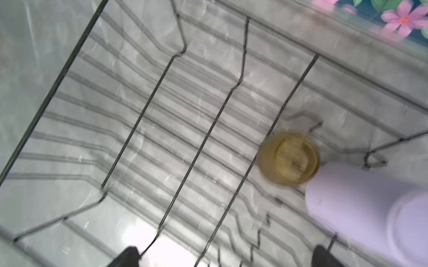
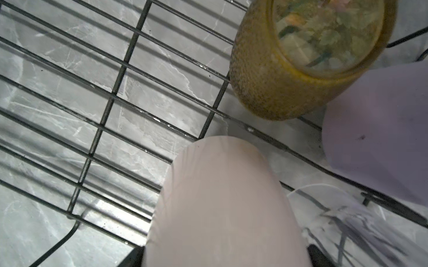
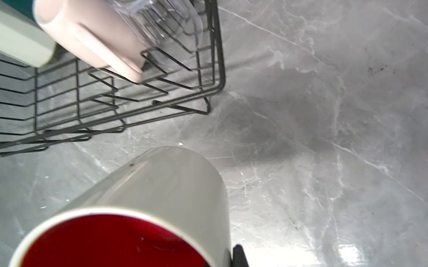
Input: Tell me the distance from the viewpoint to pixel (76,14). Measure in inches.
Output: 8.5
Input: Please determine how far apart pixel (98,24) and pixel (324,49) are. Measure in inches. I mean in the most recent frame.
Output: 10.5
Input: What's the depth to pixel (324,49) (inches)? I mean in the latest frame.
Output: 9.4
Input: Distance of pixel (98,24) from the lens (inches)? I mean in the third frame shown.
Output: 9.1
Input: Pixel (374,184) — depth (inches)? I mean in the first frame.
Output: 6.5
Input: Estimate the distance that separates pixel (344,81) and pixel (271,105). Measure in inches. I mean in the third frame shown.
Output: 3.4
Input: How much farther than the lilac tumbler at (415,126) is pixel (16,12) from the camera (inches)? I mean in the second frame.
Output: 4.1
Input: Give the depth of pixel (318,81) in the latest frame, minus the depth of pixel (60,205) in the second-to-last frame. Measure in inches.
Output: 1.7
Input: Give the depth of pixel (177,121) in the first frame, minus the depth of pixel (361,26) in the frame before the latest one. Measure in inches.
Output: 10.2
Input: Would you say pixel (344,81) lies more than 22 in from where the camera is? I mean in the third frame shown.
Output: No
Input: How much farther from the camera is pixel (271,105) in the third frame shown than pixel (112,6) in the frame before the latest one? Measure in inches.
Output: 2.8
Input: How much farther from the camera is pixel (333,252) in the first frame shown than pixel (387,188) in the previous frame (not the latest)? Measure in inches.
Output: 6.8
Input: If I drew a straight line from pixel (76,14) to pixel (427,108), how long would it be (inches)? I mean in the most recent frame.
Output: 14.9
